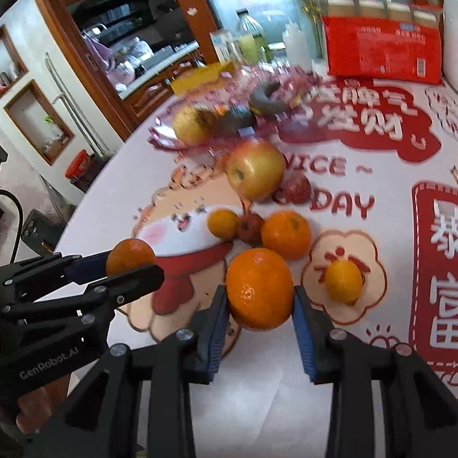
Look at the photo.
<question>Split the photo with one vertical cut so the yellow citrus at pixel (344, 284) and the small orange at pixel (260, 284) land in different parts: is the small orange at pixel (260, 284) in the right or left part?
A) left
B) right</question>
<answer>A)</answer>
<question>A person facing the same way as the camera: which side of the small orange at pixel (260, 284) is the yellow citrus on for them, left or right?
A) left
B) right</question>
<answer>B)</answer>
